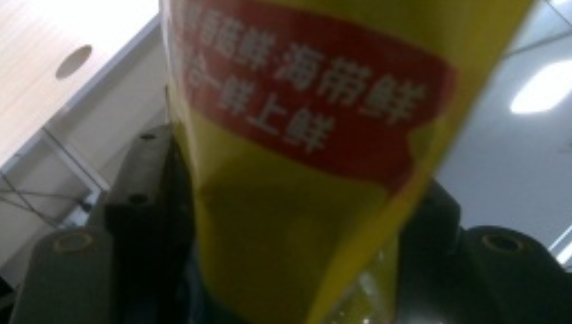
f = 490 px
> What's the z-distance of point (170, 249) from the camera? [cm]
~7.8 cm.
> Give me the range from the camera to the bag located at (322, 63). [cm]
~5.5 cm.
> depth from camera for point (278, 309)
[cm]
~6.6 cm.
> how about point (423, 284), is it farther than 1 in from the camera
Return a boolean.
True
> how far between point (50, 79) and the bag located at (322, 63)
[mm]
~515 mm.
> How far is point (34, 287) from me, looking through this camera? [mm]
~60 mm.
